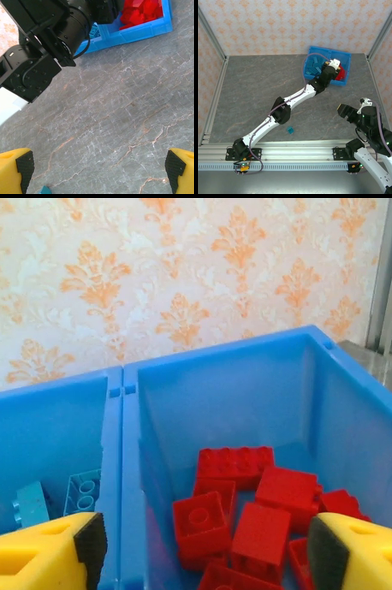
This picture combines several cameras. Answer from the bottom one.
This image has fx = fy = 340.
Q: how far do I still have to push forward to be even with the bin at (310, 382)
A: approx. 7 inches
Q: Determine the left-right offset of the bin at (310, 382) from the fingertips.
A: right: 3 inches
